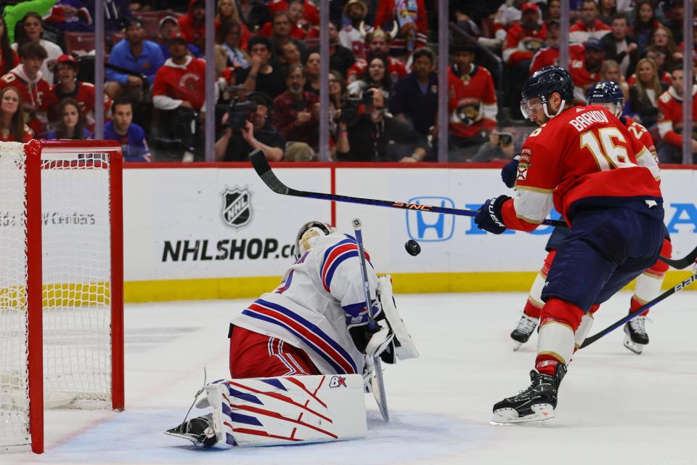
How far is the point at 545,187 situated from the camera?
245 inches

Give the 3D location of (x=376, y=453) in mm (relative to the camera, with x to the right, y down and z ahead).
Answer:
(71, 563, 5445)

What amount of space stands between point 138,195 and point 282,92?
1.52 meters

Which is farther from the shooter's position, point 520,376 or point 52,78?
point 52,78

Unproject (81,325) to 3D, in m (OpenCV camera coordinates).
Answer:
(-1.01, 0.35, 8.10)

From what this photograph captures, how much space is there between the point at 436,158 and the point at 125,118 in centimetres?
208

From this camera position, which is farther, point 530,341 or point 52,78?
point 52,78

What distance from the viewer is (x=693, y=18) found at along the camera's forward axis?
1379cm

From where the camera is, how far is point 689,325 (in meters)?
10.7

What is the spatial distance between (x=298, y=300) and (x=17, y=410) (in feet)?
2.97

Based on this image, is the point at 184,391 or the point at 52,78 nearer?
the point at 184,391

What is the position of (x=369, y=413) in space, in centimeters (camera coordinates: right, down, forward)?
(6, 56, 657)

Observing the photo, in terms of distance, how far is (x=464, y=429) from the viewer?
6.13 m

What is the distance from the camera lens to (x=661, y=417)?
6.54 m

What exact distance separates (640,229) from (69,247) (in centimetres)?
428

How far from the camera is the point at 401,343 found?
19.5 feet

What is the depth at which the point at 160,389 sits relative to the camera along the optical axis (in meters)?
7.43

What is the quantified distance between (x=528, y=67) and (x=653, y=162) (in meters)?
6.15

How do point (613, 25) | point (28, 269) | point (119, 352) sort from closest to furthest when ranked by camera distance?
point (28, 269) → point (119, 352) → point (613, 25)

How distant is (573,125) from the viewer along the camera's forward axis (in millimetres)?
6215

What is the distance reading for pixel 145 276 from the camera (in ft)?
39.8

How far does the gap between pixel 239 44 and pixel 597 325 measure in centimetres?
354

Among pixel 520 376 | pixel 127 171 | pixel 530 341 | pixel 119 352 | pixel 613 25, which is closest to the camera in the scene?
pixel 119 352
